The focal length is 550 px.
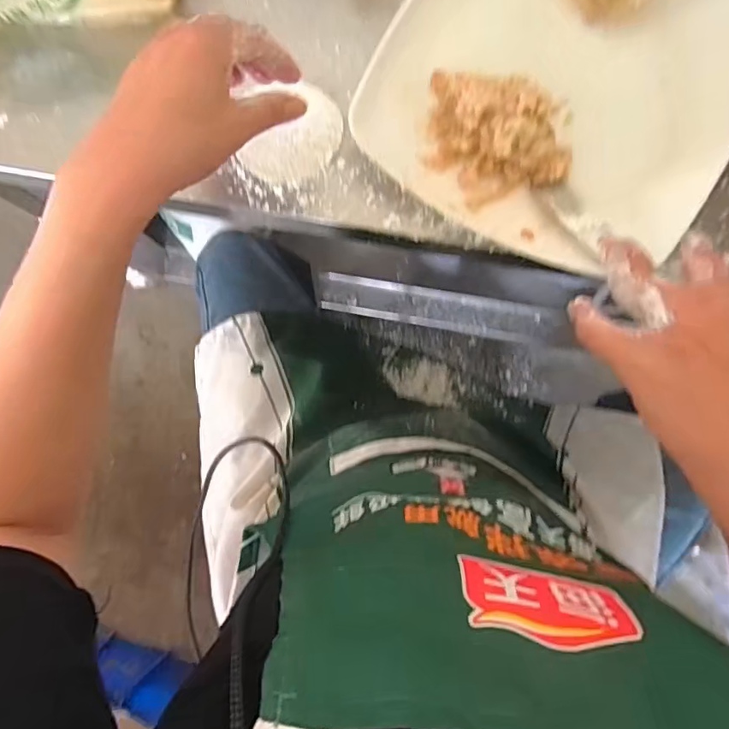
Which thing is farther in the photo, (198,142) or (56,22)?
(56,22)

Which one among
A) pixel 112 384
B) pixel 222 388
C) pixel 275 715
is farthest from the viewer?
pixel 112 384

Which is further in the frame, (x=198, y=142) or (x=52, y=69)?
(x=52, y=69)

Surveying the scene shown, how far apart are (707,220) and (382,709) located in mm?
371

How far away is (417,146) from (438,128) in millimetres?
21

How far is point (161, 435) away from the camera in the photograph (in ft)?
4.062

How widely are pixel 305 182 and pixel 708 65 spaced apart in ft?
0.925

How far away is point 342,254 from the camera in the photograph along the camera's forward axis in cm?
96.0

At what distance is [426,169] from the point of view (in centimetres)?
37.8

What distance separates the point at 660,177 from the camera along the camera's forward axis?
38.2cm

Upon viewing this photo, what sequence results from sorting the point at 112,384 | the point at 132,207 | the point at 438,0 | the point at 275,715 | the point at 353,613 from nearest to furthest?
1. the point at 275,715
2. the point at 353,613
3. the point at 132,207
4. the point at 438,0
5. the point at 112,384

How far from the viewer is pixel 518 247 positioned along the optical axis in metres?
0.371

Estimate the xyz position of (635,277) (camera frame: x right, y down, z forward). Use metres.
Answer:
(0.144, -0.048, 0.300)

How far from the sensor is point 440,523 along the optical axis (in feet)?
0.968

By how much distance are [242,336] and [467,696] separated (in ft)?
1.529

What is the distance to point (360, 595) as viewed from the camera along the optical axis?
0.233m

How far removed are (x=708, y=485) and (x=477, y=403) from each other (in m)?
0.364

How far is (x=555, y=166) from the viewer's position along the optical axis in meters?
0.363

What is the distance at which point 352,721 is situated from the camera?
189 mm

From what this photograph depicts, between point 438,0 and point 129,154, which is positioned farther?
point 438,0

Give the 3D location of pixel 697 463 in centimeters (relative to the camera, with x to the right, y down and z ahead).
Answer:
(16.6, 4.8, 28.9)

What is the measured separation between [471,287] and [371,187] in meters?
0.626

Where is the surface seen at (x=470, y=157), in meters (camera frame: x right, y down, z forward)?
(0.072, -0.144, 0.373)
